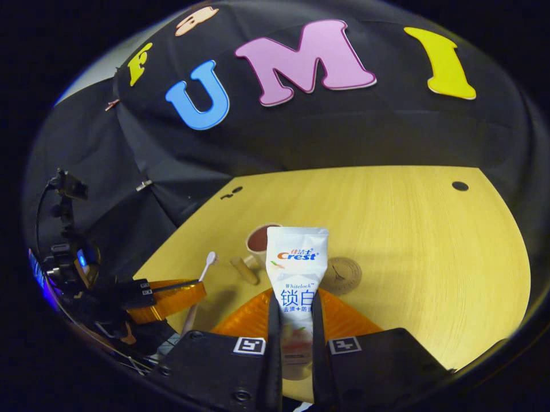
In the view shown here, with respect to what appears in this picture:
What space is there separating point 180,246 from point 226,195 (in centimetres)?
33.5

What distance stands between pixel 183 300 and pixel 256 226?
0.33 metres

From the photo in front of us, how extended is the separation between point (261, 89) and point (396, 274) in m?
0.67

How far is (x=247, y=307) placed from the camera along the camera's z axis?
4.20 inches

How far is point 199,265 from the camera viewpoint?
469mm

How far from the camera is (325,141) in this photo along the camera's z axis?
0.58 metres

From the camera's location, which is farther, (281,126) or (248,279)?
(281,126)

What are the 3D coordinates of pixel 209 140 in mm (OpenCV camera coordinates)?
(-301, -336, 754)

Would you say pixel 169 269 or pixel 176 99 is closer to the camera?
pixel 169 269

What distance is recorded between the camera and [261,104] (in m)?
0.54

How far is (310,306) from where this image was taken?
4.34 inches

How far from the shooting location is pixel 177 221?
3.697ft

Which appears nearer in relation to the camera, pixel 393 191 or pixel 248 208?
pixel 393 191

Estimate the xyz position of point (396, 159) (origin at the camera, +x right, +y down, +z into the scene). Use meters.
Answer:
(0.400, -0.183, 0.499)

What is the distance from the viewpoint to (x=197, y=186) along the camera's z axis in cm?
99.0

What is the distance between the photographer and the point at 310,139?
59.6 cm

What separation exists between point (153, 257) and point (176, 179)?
21.62 inches

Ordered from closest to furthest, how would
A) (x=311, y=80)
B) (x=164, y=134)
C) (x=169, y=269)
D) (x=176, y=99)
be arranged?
(x=311, y=80) → (x=169, y=269) → (x=176, y=99) → (x=164, y=134)

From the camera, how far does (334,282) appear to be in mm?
278

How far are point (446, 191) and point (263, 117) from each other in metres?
0.64

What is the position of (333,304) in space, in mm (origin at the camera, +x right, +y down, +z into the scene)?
(38, 77, 105)

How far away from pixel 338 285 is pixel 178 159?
102.4 cm

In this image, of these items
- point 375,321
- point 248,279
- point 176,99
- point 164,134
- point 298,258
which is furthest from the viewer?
point 164,134
